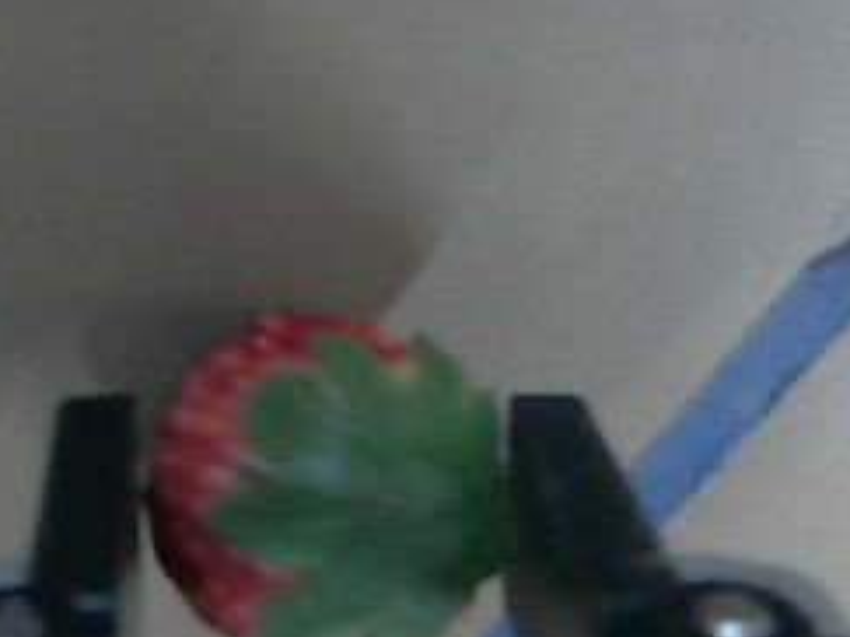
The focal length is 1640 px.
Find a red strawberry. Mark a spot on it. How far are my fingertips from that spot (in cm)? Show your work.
Where the fingertips would meet: pixel (327, 496), depth ≈ 15.9 cm
Red strawberry: pixel (327, 460), depth ≈ 13.4 cm
Forward = object depth − fingertip depth = 13.4 − 15.9 = -2.5 cm
Right of the fingertips ≈ -0.2 cm
Down from the fingertips ≈ -0.9 cm
Straight-line distance = √(forward² + right² + down²) = √((-2.5)² + (-0.2)² + (-0.9)²) = 2.7 cm
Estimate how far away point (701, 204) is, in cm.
15.3
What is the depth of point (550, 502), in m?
0.13
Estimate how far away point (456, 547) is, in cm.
13.7
